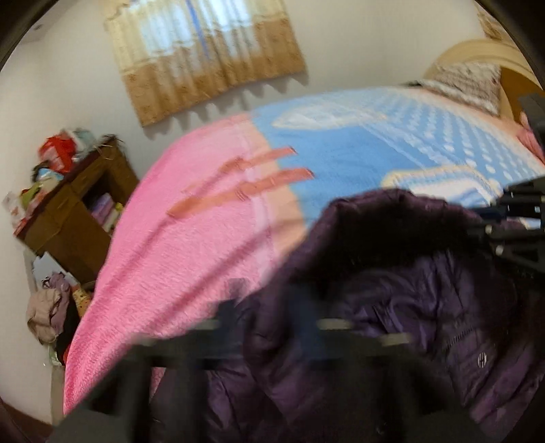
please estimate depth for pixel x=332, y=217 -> 5.3 in.
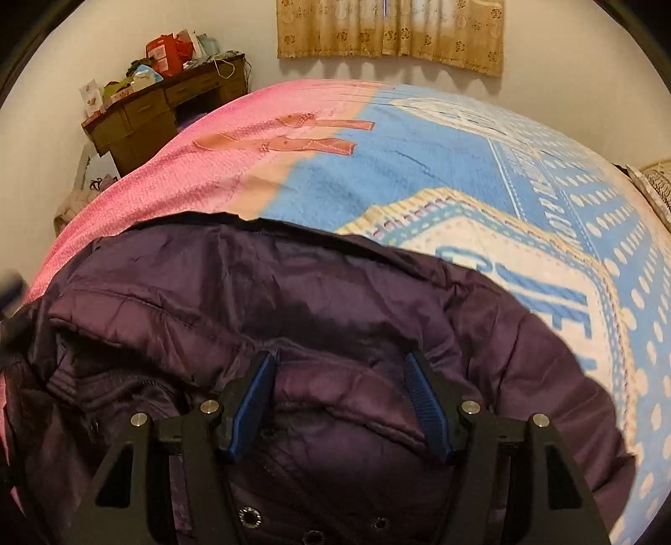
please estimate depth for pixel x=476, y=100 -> 23.9 in.
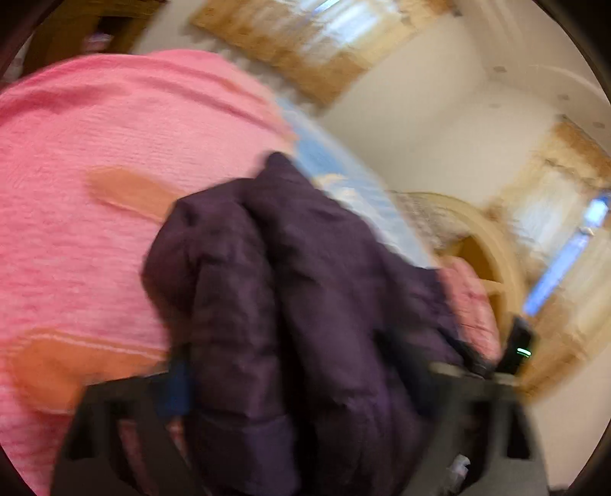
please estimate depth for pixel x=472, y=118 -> 57.4 in.
